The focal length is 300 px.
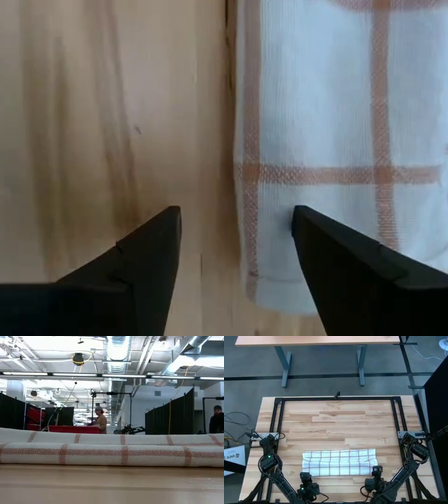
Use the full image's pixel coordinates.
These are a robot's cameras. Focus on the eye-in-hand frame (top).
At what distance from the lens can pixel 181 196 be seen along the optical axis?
0.114 m

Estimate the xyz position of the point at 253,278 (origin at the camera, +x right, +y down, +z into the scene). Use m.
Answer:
(0.011, 0.043, 0.117)

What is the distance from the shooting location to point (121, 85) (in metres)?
0.096

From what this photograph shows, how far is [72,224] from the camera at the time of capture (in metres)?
0.097

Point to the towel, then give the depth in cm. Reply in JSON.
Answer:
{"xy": [343, 140], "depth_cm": 12.1}

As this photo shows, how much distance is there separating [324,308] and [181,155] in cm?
6.7

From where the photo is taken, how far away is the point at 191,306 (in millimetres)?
125

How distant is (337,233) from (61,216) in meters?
0.084

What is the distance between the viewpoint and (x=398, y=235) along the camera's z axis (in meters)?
0.128

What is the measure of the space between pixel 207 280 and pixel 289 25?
10.4cm

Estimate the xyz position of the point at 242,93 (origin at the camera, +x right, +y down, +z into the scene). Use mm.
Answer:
(6, -27, 109)

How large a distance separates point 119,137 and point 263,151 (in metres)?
0.050

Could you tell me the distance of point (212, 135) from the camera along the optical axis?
0.115 meters

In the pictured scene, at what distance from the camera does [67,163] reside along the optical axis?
0.093m

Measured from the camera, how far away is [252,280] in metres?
0.117
